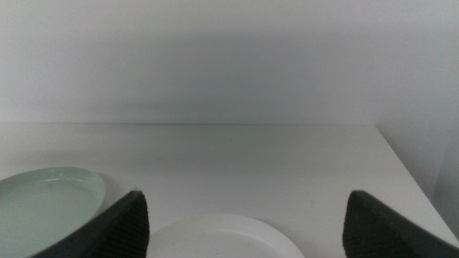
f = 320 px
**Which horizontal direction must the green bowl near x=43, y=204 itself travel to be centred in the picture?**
right

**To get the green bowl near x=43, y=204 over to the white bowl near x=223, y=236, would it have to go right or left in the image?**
right

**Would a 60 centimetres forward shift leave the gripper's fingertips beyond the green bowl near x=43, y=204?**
yes

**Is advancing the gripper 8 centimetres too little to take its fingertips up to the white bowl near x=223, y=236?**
yes

